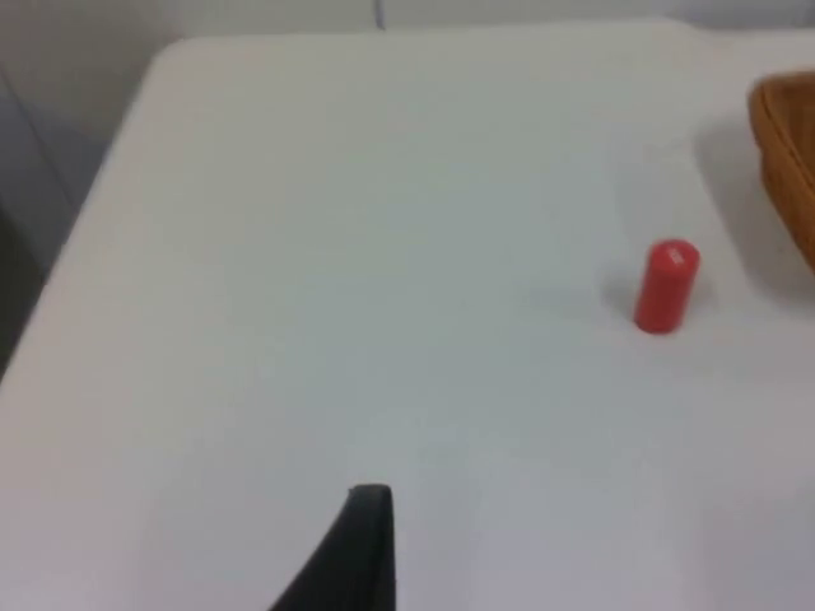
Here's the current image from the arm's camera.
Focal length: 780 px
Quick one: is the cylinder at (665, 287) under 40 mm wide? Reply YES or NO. YES
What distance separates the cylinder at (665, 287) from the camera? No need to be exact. 462 mm
